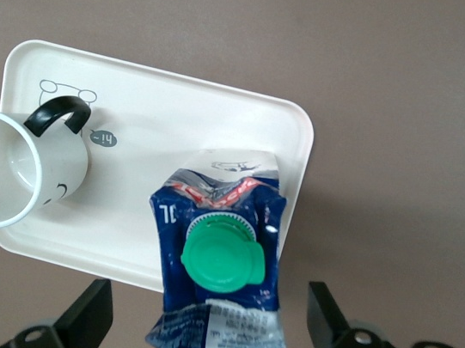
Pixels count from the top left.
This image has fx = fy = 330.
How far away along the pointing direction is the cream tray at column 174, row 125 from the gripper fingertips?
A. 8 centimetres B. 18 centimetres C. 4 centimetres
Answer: B
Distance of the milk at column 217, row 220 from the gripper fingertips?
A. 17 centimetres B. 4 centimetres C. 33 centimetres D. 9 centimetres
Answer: B
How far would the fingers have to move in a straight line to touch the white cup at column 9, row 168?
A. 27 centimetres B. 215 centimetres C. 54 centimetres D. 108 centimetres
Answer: A
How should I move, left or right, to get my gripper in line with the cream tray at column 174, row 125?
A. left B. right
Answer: A
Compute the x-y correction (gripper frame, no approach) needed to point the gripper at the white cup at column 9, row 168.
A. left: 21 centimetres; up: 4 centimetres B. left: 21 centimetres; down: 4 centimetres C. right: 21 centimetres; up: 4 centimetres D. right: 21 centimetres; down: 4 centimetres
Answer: A
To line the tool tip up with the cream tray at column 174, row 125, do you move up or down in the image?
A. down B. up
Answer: B
